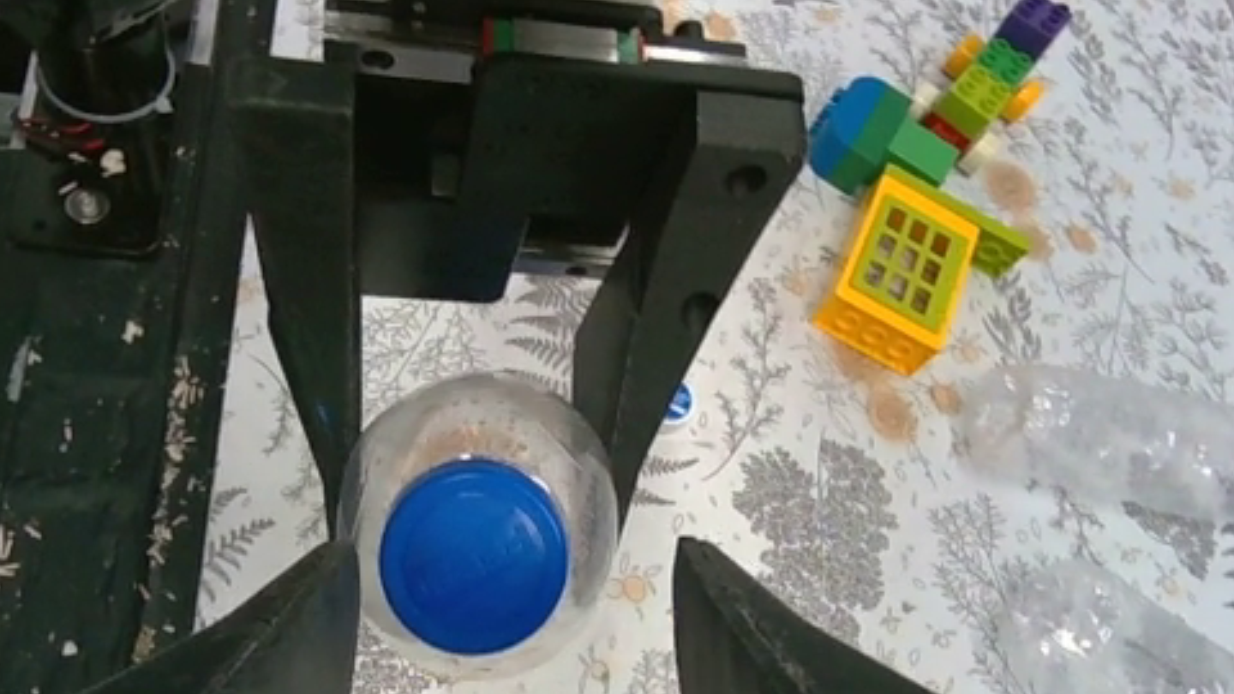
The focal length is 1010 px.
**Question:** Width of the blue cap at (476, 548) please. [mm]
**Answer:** It's about 29 millimetres across.

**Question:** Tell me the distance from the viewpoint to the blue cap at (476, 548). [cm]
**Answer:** 15.4 centimetres or so.

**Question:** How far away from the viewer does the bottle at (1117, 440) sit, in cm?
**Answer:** Estimated at 56.2 centimetres.

